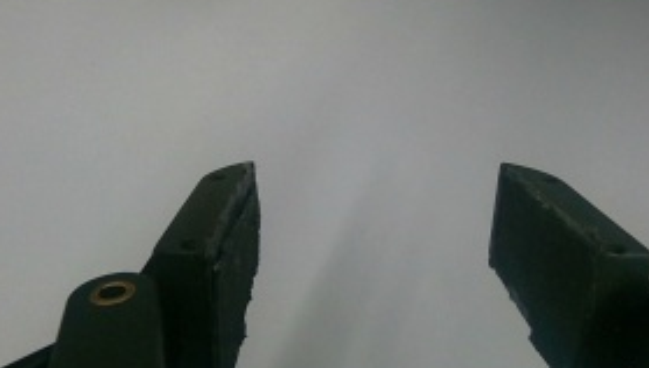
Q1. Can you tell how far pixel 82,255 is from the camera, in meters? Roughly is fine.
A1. 0.21 meters

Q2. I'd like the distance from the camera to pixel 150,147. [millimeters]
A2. 232 millimeters

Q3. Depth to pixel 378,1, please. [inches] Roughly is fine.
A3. 11 inches

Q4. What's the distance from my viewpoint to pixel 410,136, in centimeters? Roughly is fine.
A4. 24 centimeters

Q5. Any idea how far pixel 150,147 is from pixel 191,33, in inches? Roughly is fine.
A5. 3 inches

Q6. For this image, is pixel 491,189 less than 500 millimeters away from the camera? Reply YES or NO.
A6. YES

